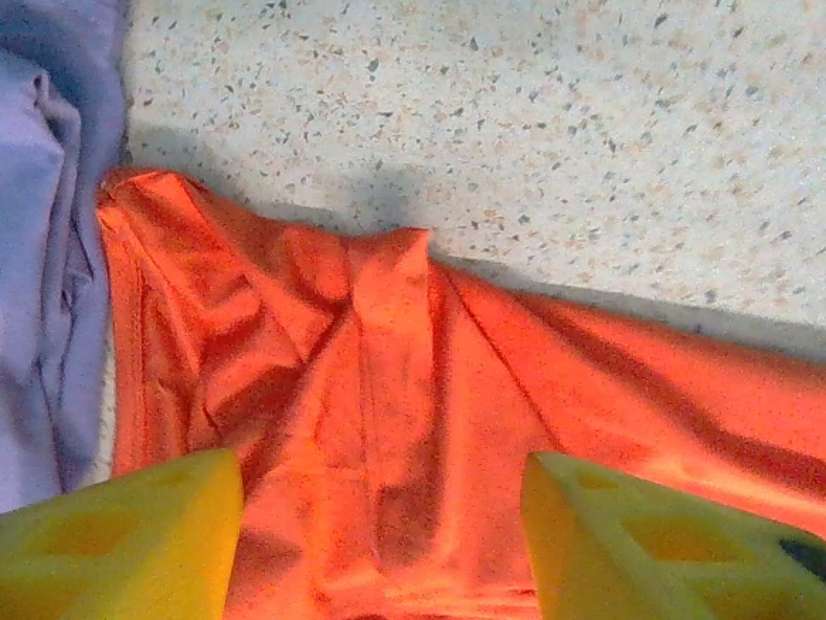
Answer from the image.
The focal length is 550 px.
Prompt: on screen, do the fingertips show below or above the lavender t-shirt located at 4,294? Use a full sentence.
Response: The fingertips appear below the lavender t-shirt located at 4,294 in the photo.

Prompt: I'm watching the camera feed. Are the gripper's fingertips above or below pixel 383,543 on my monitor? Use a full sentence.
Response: The gripper's fingertips appear above pixel 383,543 in the picture.

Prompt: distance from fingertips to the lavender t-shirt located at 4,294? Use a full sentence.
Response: Distance from the claw tips to the lavender t-shirt located at 4,294 is estimated at 0.15 metres.

